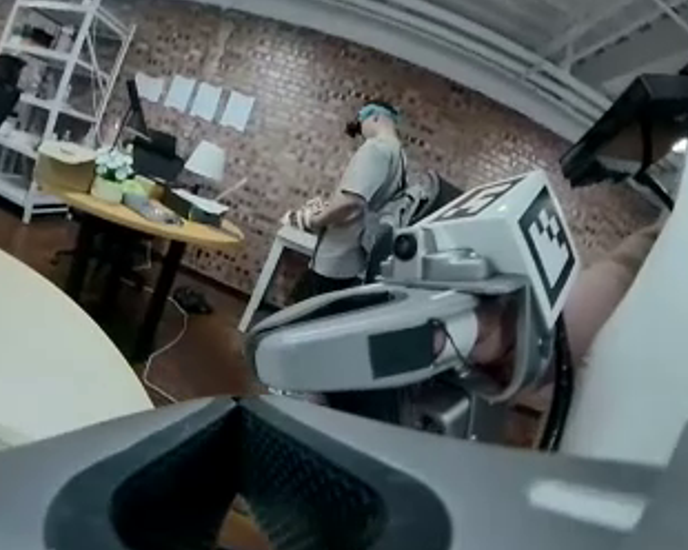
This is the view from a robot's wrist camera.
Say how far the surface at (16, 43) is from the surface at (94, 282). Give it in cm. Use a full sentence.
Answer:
Taking depth into account, the surface at (16, 43) and the surface at (94, 282) are 217 cm apart.
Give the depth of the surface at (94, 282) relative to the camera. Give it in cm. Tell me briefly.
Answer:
The depth of the surface at (94, 282) is 167 cm.
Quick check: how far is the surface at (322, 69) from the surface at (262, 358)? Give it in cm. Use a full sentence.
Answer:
The distance of the surface at (322, 69) from the surface at (262, 358) is about 278 cm.
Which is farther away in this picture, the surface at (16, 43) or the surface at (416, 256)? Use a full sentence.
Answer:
Comparing how far the surface at (16, 43) and the surface at (416, 256) are from the camera, the farther is the surface at (16, 43).
